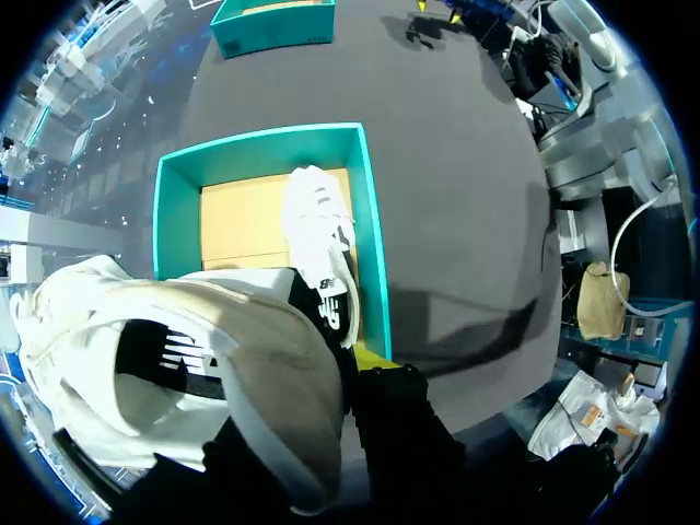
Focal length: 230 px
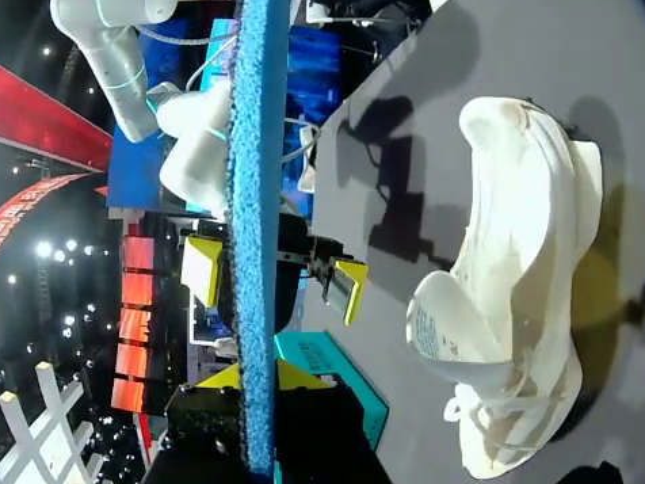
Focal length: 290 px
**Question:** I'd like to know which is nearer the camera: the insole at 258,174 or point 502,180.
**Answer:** insole at 258,174

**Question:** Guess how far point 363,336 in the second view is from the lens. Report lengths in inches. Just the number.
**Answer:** 20.8

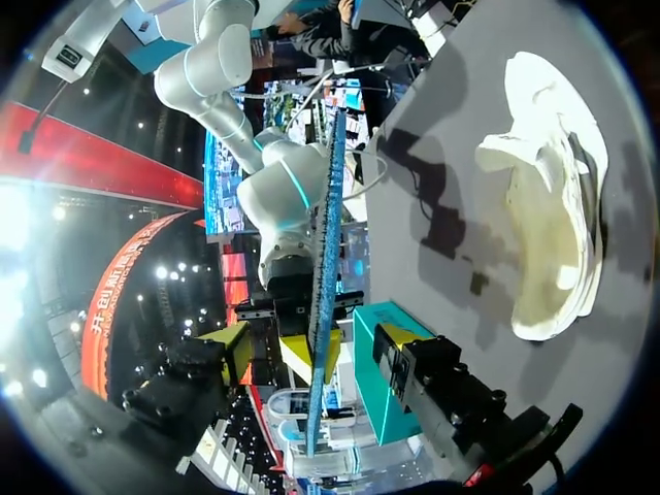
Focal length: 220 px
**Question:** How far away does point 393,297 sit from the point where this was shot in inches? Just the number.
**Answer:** 27.9

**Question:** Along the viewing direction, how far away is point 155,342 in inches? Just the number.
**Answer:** 128.2

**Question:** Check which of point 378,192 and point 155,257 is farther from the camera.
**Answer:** point 155,257

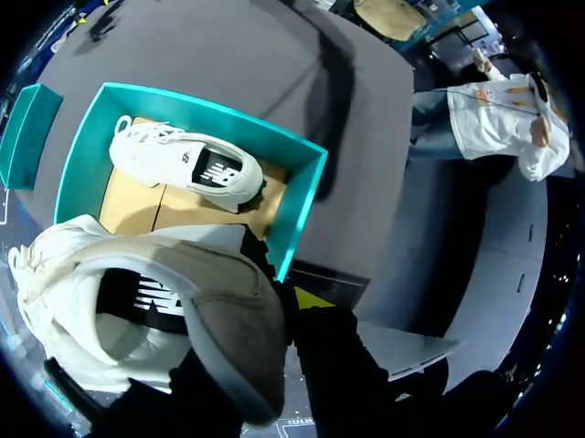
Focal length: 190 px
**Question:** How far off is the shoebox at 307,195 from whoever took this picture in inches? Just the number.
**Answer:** 8.8

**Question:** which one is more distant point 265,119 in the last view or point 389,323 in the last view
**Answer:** point 389,323 in the last view

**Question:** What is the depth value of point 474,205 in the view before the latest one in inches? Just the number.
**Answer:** 11.6

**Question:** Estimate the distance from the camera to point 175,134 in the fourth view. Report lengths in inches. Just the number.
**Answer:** 8.4

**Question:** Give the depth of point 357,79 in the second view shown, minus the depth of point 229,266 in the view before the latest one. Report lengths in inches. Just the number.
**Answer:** -128.4

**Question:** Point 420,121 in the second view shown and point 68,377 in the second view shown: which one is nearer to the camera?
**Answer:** point 420,121 in the second view shown

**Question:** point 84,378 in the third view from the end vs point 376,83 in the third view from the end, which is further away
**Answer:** point 84,378 in the third view from the end

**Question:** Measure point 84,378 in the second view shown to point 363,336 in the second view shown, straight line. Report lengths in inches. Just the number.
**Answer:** 260.7

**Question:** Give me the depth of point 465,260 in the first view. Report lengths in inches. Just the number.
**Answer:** 16.6

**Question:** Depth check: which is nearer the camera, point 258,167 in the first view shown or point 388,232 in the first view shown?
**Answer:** point 258,167 in the first view shown

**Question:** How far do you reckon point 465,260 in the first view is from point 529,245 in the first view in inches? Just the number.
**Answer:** 9.0

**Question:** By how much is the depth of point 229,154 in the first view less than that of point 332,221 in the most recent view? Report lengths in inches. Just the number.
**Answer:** 4.0

